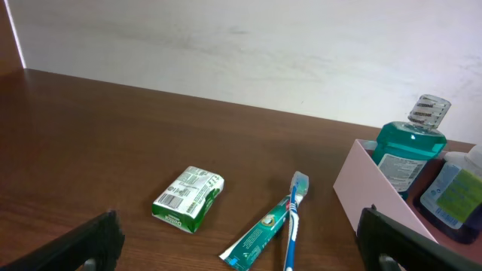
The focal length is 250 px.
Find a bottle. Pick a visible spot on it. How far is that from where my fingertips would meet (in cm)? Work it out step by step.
Where the fingertips would meet: at (239, 222), depth ≈ 9.5 cm
Bottle: at (412, 142), depth ≈ 30.4 cm
Forward = object depth - fingertip depth = 30.4 - 9.5 = 20.9 cm
Right of the fingertips ≈ 21.5 cm
Down from the fingertips ≈ -2.6 cm
Straight-line distance = √(forward² + right² + down²) = √(20.9² + 21.5² + (-2.6)²) = 30.1 cm
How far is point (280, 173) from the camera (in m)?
0.407
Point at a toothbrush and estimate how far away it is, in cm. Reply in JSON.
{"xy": [300, 183], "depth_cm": 34.2}
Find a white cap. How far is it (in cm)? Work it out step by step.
Position in the image: (431, 108)
Edges: (421, 123), (438, 97)
Size in the image = √((438 - 421)² + (123 - 97)²) = 31 px
True size ≈ 3.4 cm
Depth = focal length · true size / size in the image = 250 · 3.4 / 31 = 27.4 cm
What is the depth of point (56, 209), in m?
0.278
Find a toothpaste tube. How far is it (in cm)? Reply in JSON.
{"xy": [239, 255], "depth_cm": 25.7}
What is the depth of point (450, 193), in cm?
32.5
